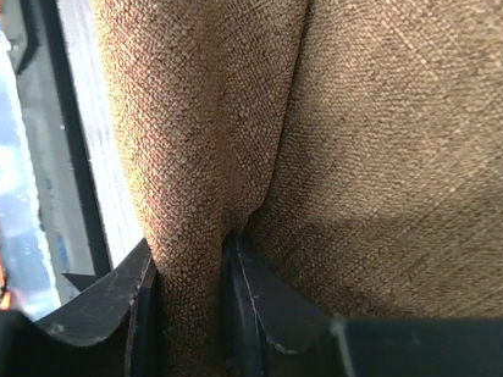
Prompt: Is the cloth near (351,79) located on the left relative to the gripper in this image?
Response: No.

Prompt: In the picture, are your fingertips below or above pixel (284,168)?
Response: Below.

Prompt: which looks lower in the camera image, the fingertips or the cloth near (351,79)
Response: The fingertips.

